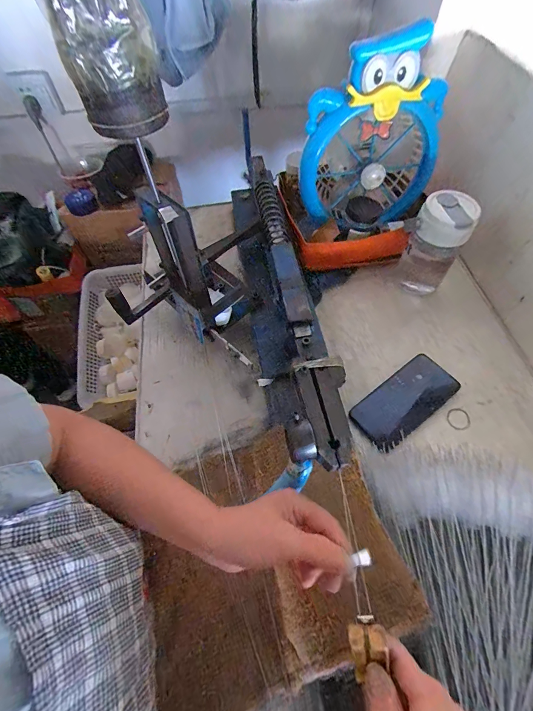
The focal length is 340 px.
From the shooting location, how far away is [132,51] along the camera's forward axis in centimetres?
22.1

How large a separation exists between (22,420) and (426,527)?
0.399 metres

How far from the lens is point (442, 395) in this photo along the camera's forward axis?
0.492 meters

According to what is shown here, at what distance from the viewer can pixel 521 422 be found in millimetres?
475

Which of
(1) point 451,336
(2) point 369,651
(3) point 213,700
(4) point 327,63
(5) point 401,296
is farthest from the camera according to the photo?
(4) point 327,63

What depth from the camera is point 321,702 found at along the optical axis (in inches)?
13.54

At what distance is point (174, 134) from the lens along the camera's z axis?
0.864m

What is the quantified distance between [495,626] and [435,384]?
0.282 m

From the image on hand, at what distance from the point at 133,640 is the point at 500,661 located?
33.0 centimetres

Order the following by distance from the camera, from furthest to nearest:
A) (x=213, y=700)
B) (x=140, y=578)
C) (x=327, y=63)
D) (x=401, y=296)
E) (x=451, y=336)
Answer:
(x=327, y=63)
(x=401, y=296)
(x=451, y=336)
(x=213, y=700)
(x=140, y=578)

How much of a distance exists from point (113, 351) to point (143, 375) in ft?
1.241

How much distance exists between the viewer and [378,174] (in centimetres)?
54.5

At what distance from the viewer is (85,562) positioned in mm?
234

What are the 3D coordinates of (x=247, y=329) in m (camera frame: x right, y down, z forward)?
(-0.030, -0.041, 0.532)

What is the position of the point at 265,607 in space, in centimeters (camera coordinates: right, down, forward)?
(-0.1, 28.0, 37.2)

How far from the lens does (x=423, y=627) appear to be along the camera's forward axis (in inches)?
12.69

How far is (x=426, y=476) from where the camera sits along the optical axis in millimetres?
377

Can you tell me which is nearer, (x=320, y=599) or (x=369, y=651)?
(x=369, y=651)

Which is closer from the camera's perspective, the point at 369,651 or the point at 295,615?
the point at 369,651

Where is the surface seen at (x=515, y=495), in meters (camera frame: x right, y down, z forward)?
(0.256, 0.144, 0.345)

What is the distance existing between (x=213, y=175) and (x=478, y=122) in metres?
0.722

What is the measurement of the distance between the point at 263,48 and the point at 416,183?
0.471 meters

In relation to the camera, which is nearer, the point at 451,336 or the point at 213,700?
the point at 213,700
